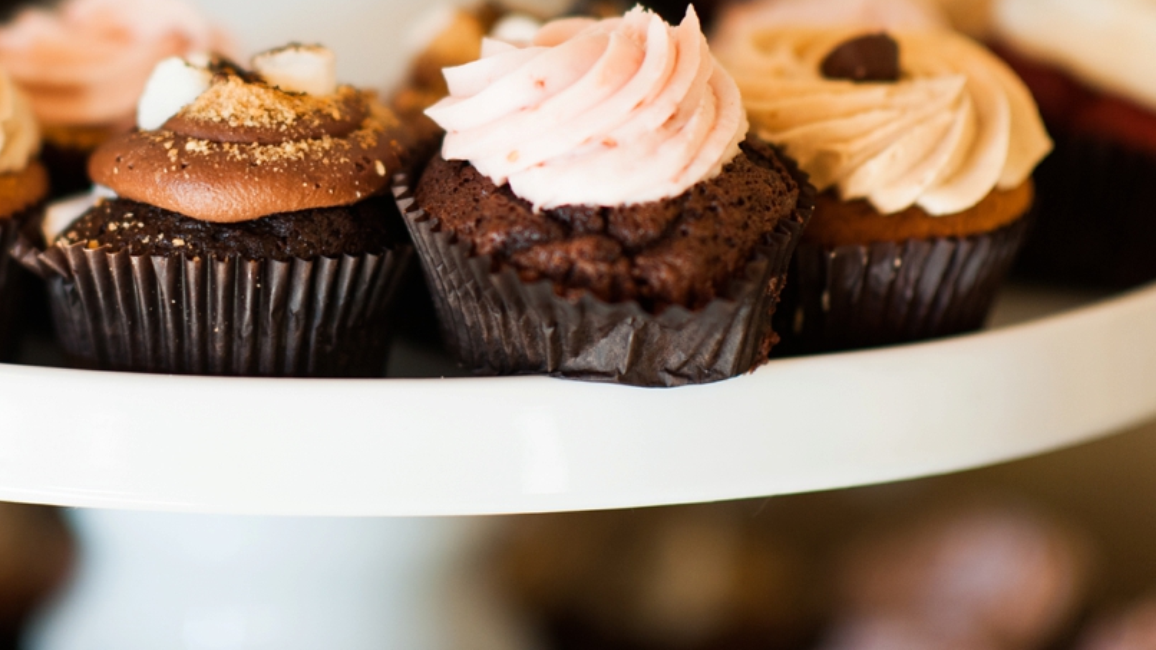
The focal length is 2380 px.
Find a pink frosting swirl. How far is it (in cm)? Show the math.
Location: (595, 114)
Edge pixels: (430, 116), (740, 106)
Size in the image = √((740 - 430)² + (116 - 106)²) = 310 px
Real size ≈ 4.2 cm
Distance from the camera = focal length · real size / size in the image = 2380 · 4.2 / 310 = 32.2 cm
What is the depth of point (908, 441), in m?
0.310
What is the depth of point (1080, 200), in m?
0.401
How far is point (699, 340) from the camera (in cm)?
31.3
